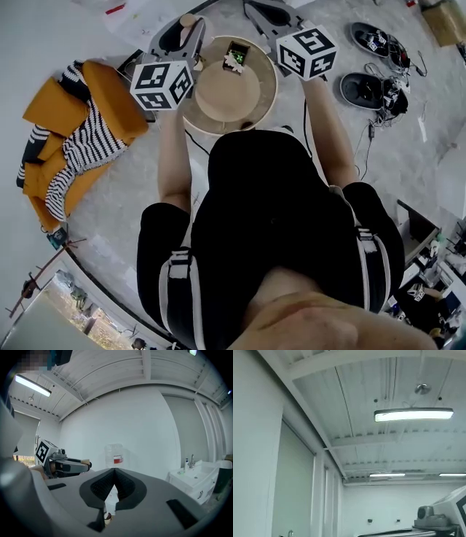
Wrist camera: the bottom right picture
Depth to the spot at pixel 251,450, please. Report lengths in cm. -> approximately 93.7 cm
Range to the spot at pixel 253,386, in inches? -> approximately 44.1 in
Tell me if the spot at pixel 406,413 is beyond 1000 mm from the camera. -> yes
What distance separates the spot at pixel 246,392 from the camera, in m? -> approximately 1.017 m
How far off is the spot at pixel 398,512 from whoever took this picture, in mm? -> approximately 4722 mm
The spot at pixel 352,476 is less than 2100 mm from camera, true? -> no
